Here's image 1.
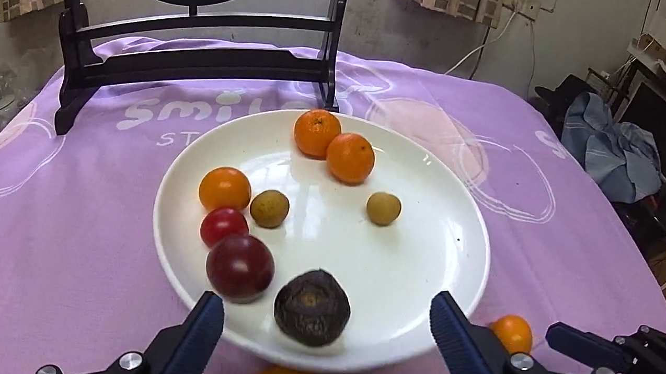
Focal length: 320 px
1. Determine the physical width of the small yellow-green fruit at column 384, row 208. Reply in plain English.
About 0.028 m across.
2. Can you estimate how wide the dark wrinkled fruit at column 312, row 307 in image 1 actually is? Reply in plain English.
0.043 m or so.
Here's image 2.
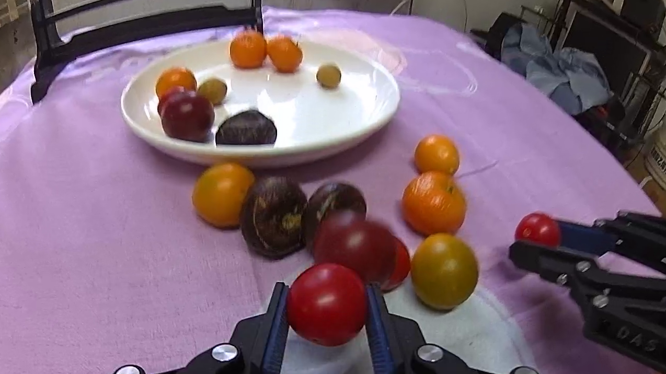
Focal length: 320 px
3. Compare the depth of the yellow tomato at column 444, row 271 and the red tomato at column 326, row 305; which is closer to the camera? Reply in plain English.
The red tomato is closest.
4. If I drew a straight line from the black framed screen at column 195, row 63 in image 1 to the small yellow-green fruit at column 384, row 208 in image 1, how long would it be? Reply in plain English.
Approximately 0.293 m.
